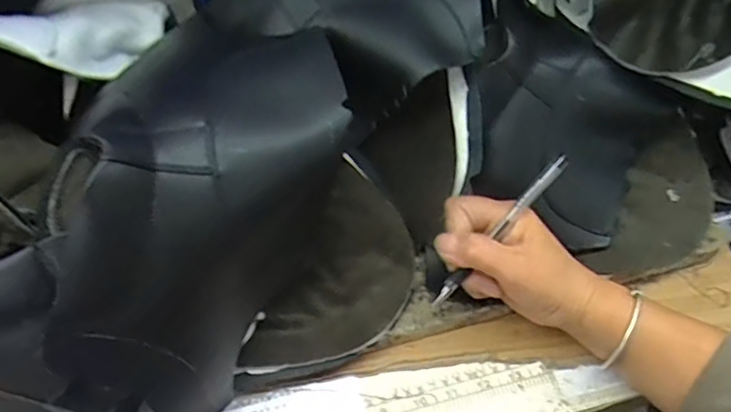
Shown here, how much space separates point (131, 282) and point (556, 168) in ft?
0.890

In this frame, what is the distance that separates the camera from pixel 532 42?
17.08 inches

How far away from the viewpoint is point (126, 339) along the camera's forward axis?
32.2 cm

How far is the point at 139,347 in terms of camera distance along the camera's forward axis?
32.9 centimetres

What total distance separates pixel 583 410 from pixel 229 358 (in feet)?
0.851

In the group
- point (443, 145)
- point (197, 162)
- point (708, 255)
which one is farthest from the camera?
point (708, 255)

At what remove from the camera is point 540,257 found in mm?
386

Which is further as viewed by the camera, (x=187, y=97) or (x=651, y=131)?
(x=651, y=131)

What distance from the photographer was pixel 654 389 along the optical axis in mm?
383

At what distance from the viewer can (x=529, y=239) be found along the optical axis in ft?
1.271

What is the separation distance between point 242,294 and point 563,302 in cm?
21.7

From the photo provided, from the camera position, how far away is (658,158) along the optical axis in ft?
1.541

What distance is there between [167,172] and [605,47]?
33.3 centimetres

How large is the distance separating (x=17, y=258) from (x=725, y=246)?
1.735ft

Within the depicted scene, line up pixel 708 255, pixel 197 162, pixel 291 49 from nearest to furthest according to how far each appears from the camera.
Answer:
pixel 197 162 < pixel 291 49 < pixel 708 255

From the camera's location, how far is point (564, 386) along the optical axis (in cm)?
42.4

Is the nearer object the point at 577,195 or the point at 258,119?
the point at 258,119

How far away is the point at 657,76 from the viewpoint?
0.425m

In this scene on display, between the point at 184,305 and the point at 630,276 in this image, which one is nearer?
the point at 184,305

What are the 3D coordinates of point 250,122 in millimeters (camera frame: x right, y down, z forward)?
(-69, -50, 348)

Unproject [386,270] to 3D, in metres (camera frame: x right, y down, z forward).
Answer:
(0.016, 0.050, 0.440)

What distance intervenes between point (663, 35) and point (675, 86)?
0.039m

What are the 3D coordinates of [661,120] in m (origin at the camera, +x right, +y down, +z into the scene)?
(0.238, -0.068, 0.459)
